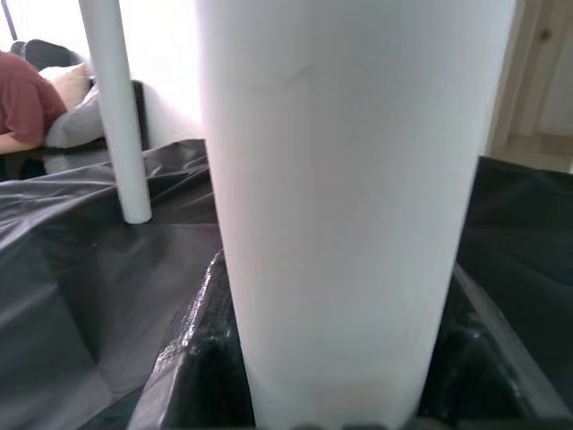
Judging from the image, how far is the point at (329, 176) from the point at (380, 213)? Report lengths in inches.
0.4

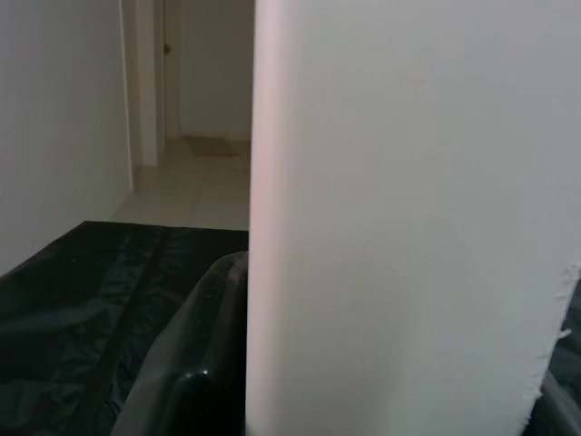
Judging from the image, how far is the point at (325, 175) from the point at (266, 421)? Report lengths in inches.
1.6

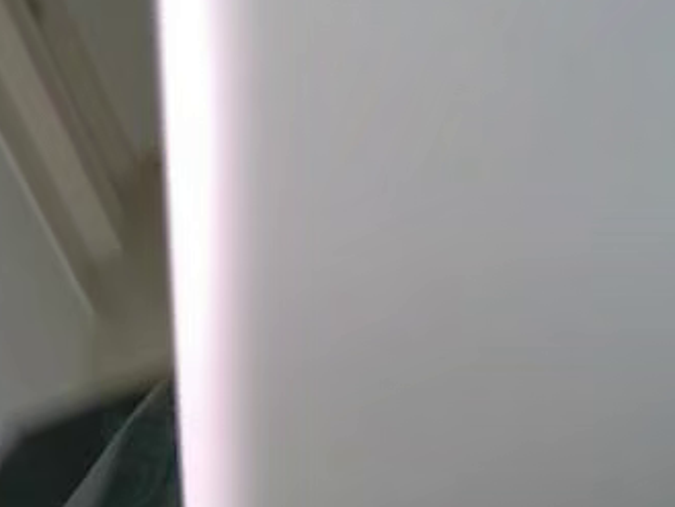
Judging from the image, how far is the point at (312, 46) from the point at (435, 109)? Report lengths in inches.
0.3

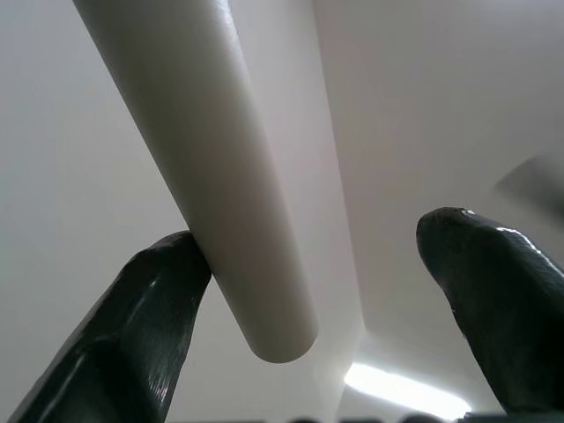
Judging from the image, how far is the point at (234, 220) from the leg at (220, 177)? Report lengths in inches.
0.4

